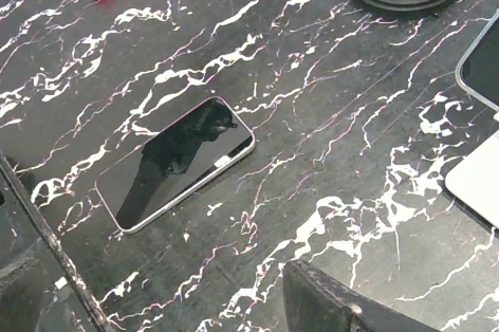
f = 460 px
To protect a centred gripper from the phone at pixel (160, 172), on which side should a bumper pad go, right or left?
Left.
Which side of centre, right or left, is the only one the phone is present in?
Left.
